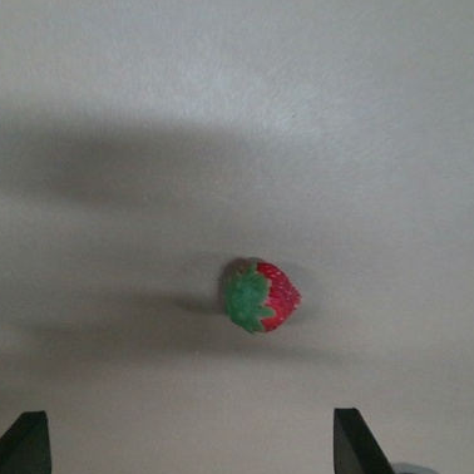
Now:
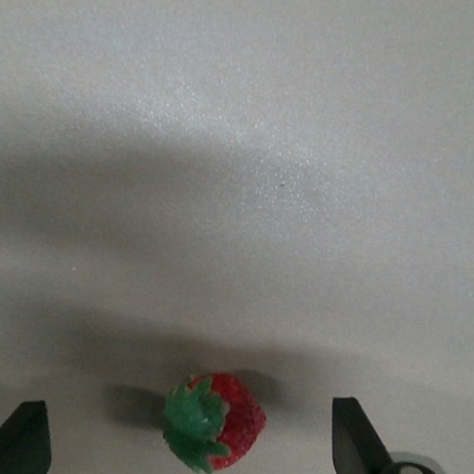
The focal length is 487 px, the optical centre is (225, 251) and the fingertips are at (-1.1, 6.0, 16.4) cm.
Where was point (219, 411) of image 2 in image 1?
[264, 286]
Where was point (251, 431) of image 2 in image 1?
[289, 303]
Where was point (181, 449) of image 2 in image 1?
[236, 315]
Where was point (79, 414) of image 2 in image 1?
[144, 308]
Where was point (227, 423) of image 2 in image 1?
[271, 292]
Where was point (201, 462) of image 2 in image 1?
[253, 322]
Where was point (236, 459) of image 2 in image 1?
[281, 321]
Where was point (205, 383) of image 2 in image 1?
[251, 268]
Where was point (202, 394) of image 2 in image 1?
[250, 276]
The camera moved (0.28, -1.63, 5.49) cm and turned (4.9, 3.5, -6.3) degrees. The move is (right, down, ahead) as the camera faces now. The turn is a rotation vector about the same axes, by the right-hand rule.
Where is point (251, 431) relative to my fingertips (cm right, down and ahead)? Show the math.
In image 1: (289, 303)
Lens distortion: small
Corrected for the turn = (289, 303) rotated by (-4.9, -3.5, 6.3) degrees = (251, 350)
Disparity in y = 350 - 431 = -81 px
Pixels from centre = 350 - 251 = 99 px
Depth = (focal length * move down - pixels from centre * move ahead) / disparity = (487 * (-1.63) - 99 * 5.49) / (-81) = (-793.81 - 543.51) / (-81) = -1337.32 / (-81) = 16.5 cm
Right of the camera = (x - centre x) * depth / focal length = (251 - 225) * 16.5 / 487 = 0.9 cm
Down from the camera = (y - centre y) * depth / focal length = (431 - 251) * 16.5 / 487 = 6.1 cm
Offset = (right, down, depth) - fingertips = (0.9, 6.1, 16.5) - (-1.1, 6.0, 16.4) = (2.0, 0.1, 0.1) cm
Between the fingers? yes
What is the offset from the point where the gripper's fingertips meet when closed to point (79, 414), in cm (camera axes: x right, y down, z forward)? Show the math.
In image 1: (144, 308)
Lens distortion: small
Corrected for the turn = (144, 308) rotated by (-4.9, -3.5, 6.3) degrees = (104, 340)
Disparity in y = 340 - 414 = -74 px
Pixels from centre = 340 - 251 = 89 px
Depth = (focal length * move down - pixels from centre * move ahead) / disparity = (487 * (-1.63) - 89 * 5.49) / (-74) = (-793.81 - 488.61) / (-74) = -1282.42 / (-74) = 17.3 cm
Right of the camera = (x - centre x) * depth / focal length = (79 - 225) * 17.3 / 487 = -5.2 cm
Down from the camera = (y - centre y) * depth / focal length = (414 - 251) * 17.3 / 487 = 5.8 cm
Offset = (right, down, depth) - fingertips = (-5.2, 5.8, 17.3) - (-1.1, 6.0, 16.4) = (-4.1, -0.2, 0.9) cm
Between the fingers? maybe
